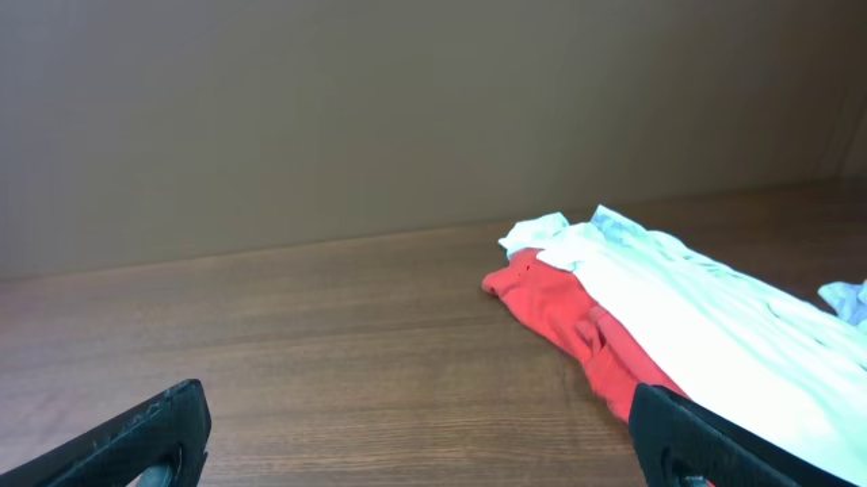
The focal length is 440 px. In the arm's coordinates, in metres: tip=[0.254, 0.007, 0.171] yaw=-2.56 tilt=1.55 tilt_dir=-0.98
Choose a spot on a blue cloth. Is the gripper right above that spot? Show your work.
Blue cloth: pixel (844, 295)
Where the gripper would land: below the image
Offset right in the image ≈ 0.319 m
Offset up in the image ≈ 0.237 m
Image right, in the arm's axes = (cos(yaw), sin(yaw)) = (cos(-2.56), sin(-2.56)) = (-0.836, -0.549)
Image up, in the arm's axes = (-sin(yaw), cos(yaw)) = (0.549, -0.836)
Move = offset right × image right + offset up × image up = 0.319 × (-0.836, -0.549) + 0.237 × (0.549, -0.836) = (-0.137, -0.373) m
Goal = tip + move = (0.254, 0.007) + (-0.137, -0.373) = (0.117, -0.366) m
Distance to move = √((-0.137)² + (-0.373)²) = 0.397 m
Lined up (within 0.02 m)? 0.397 ≥ 0.02, so no
